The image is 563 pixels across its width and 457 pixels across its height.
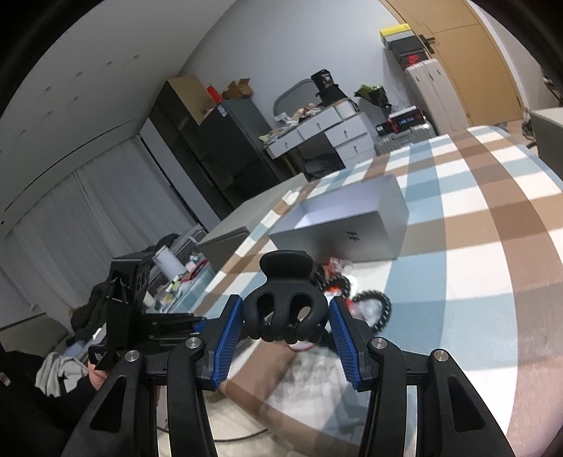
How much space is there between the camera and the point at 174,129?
232.7 cm

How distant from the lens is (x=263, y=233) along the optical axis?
593 mm

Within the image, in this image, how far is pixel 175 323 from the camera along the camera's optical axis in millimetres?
220

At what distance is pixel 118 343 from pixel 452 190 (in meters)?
0.44

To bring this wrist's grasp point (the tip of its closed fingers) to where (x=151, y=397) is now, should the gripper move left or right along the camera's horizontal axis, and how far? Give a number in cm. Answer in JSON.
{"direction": "left", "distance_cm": 5.2}

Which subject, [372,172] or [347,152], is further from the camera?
[347,152]

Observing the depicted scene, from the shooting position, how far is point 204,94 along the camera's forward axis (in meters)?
2.20

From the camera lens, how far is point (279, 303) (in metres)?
0.11

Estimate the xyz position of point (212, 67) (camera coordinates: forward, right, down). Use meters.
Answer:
(1.963, -0.966, -2.261)

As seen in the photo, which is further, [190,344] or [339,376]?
[339,376]

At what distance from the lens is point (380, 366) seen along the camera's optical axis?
6.3 cm

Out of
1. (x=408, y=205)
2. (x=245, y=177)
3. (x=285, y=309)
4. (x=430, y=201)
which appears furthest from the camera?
(x=245, y=177)

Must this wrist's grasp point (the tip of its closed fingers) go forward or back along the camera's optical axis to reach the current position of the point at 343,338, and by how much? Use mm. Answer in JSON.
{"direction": "back", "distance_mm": 44}

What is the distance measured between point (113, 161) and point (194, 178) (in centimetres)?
161.0

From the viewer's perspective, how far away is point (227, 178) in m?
2.51

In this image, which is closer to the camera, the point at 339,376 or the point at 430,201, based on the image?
the point at 339,376

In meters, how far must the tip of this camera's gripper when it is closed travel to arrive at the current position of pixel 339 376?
0.08

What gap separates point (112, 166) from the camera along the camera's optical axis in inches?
98.27

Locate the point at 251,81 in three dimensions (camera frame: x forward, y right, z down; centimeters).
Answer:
(195.6, -41.4, -186.7)

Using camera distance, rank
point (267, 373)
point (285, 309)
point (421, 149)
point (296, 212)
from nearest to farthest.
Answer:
point (285, 309)
point (267, 373)
point (296, 212)
point (421, 149)

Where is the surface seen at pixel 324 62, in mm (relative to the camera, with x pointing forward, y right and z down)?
(1530, 363, -1763)

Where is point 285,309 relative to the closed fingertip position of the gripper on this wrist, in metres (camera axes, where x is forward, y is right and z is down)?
(-0.021, -0.002, -0.003)

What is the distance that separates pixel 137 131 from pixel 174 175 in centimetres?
113.9

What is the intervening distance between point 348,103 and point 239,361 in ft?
6.13

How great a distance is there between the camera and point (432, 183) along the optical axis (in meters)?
0.29

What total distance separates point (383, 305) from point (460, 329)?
7.5 centimetres

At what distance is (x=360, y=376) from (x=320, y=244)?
22.2 centimetres
